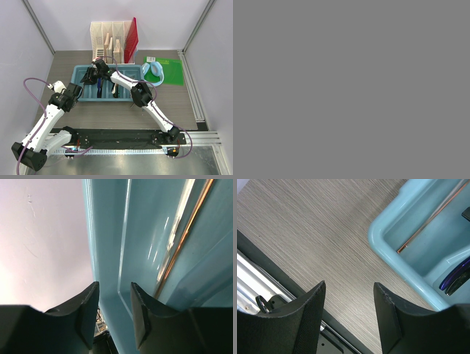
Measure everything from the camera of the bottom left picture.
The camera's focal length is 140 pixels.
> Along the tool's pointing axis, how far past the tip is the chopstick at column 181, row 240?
Something like 0.037 meters.
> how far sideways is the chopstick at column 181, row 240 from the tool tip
Just about 0.072 meters to the right.
